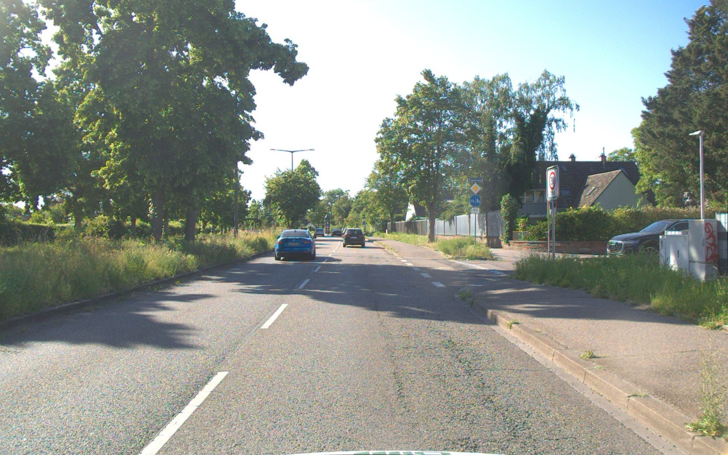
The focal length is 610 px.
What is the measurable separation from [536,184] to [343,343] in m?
57.0

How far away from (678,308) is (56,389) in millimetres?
8506

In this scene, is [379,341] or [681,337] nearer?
[681,337]

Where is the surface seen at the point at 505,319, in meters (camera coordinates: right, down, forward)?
(2.19, 1.46, 9.84)

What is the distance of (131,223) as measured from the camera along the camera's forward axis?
6880 cm

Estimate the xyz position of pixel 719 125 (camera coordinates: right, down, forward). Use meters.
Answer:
(21.89, -5.86, 38.37)

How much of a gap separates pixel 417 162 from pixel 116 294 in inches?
1111

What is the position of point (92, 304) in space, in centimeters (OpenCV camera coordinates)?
(-544, 150, 1199)

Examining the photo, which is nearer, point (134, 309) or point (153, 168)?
point (134, 309)

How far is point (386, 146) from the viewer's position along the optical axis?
41181mm

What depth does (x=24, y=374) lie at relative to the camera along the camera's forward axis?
22.3 ft

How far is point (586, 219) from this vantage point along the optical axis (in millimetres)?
30135

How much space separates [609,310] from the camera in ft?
33.2

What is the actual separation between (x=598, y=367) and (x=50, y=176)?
36.5m

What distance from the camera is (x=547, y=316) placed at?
9.85 meters

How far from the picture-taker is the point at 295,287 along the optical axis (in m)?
16.2

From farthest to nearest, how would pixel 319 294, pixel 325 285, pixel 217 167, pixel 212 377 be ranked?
pixel 217 167 > pixel 325 285 > pixel 319 294 > pixel 212 377

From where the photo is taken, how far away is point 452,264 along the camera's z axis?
83.8ft

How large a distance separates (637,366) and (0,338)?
847cm

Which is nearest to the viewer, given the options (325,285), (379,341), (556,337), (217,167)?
(556,337)

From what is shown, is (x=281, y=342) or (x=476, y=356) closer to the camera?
(x=476, y=356)

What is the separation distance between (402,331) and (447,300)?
4146mm

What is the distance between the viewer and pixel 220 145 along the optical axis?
22914 millimetres
